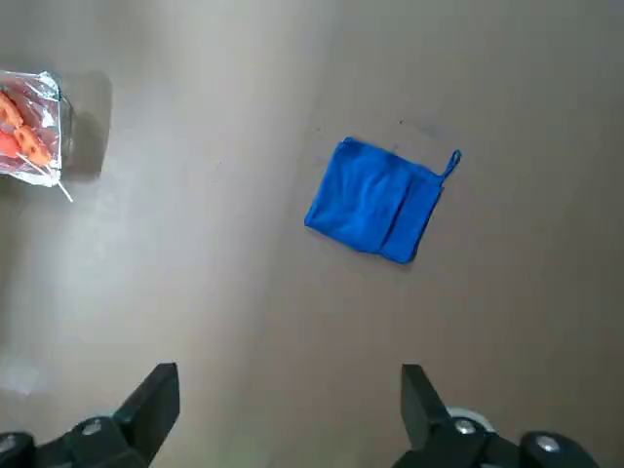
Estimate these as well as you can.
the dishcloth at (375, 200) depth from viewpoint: 56.3 cm.
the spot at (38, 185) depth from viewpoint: 58.6 cm.
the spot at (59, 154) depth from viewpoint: 54.4 cm.
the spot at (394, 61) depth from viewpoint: 54.2 cm.
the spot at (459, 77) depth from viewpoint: 54.3 cm.
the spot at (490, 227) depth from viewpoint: 57.4 cm.
